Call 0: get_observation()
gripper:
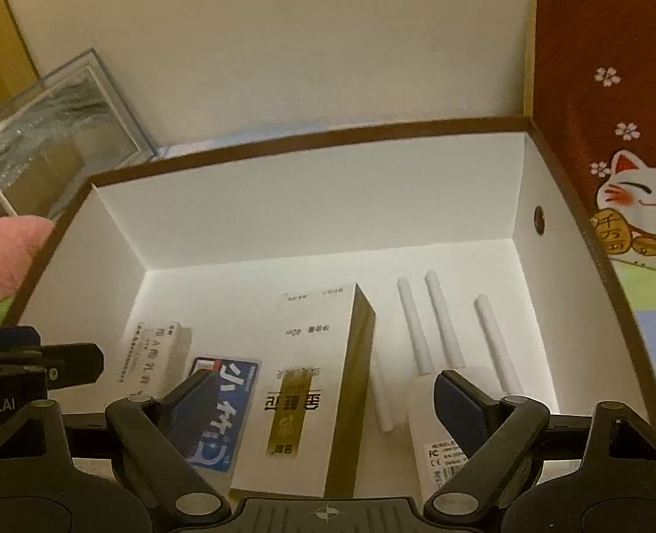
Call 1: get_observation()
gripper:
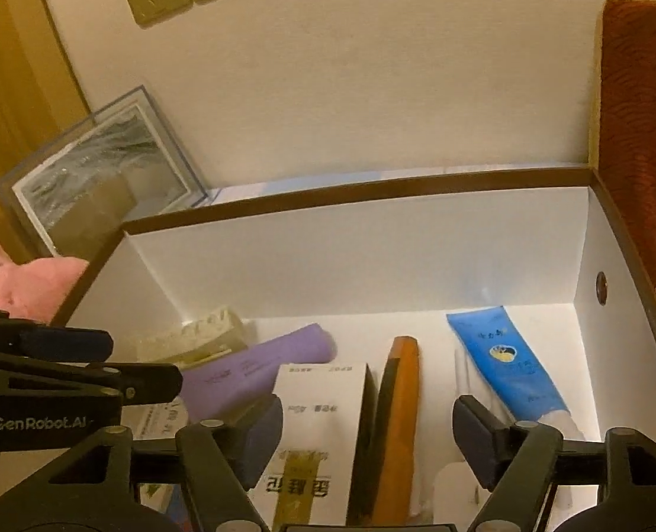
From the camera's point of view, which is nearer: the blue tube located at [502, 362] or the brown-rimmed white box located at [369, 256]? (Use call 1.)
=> Pretty sure it's the blue tube.
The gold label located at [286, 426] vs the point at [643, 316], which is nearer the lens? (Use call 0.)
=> The gold label located at [286, 426], I think.
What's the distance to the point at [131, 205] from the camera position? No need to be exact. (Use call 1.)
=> 504 millimeters.
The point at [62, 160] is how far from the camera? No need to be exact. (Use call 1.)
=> It's 447 millimeters away.
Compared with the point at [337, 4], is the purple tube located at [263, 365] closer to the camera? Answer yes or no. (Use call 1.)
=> yes
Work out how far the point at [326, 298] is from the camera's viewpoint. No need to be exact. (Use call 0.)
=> 290 millimeters.
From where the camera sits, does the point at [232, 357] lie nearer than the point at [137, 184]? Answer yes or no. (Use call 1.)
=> yes
